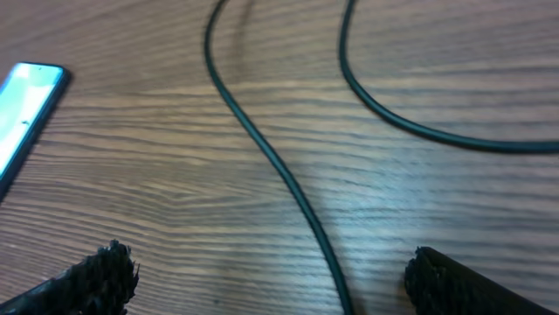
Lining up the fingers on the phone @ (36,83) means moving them 207 mm to the left and 28 mm up.
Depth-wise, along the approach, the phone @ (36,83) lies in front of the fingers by 170 mm.
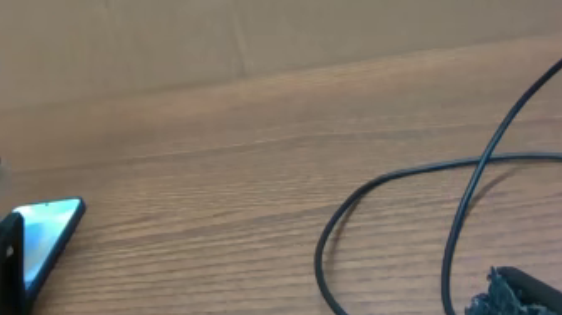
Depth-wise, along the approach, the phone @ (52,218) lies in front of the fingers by 306 mm.
